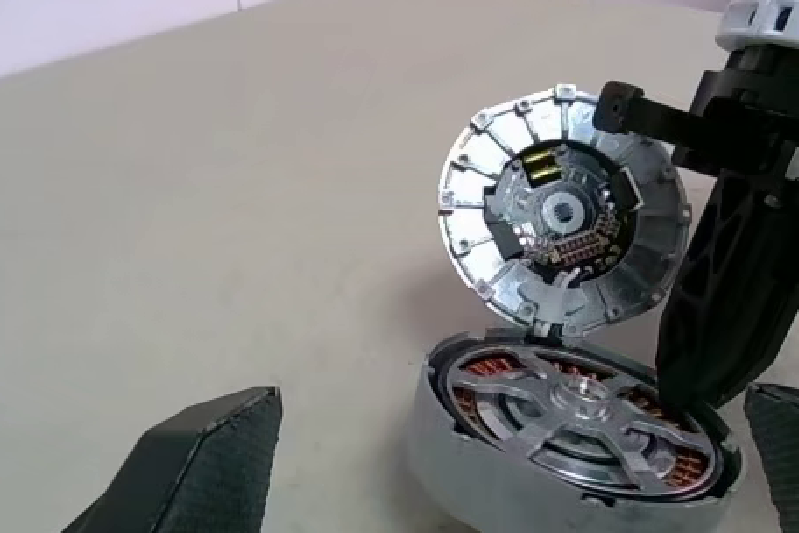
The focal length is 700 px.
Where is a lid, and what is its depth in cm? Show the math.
Position in the image: (563, 213)
Edge pixels: (524, 99), (600, 327)
Span in pixels = sqrt((600 - 524)^2 + (327 - 99)^2) = 240 px
Real span ≈ 7.5 cm
Distance from the camera = focal length * real span / span in pixels = 700 * 7.5 / 240 = 21.9 cm
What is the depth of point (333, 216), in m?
0.343
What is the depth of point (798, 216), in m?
0.177
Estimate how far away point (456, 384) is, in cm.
18.8
